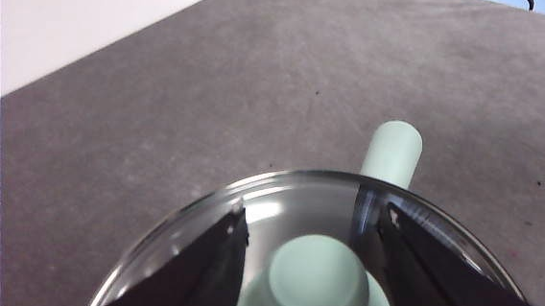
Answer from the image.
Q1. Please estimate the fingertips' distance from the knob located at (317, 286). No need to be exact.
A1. That's about 2 cm.

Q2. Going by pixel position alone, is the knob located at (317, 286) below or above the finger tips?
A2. In the camera image, the knob located at (317, 286) is below the finger tips.

